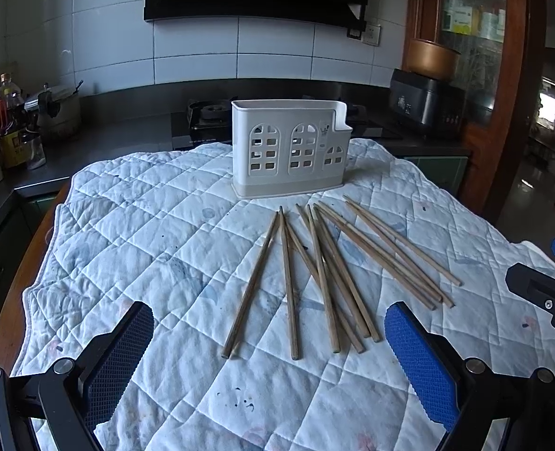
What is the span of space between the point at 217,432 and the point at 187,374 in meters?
0.057

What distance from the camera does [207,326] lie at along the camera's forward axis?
0.830ft

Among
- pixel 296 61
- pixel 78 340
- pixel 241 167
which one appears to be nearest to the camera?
pixel 78 340

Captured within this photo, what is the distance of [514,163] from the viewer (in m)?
0.943

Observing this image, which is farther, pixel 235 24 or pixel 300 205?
pixel 235 24

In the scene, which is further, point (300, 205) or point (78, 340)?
point (300, 205)

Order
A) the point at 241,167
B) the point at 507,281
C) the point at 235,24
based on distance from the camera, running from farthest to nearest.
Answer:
the point at 235,24, the point at 241,167, the point at 507,281

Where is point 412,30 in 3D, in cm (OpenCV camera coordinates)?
(68.2, -96.9, 108.9)

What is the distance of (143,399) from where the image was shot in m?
0.184

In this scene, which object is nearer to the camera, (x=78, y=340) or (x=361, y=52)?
(x=78, y=340)

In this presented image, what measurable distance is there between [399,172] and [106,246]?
1.862ft

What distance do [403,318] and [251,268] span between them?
0.785 feet

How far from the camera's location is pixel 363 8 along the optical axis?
0.952m

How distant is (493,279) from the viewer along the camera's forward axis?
0.320m

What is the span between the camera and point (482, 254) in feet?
1.203

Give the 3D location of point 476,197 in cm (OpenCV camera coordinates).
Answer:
(85.8, -11.8, 103.1)

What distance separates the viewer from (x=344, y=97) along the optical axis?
1.223 m

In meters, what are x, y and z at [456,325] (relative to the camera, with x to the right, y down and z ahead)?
(0.196, 0.110, 0.260)

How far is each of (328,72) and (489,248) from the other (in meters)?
1.070

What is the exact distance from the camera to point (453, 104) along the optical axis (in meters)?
0.895

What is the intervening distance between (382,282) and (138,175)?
45.9 centimetres

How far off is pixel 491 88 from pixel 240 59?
106.6 cm

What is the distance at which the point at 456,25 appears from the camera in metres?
0.903
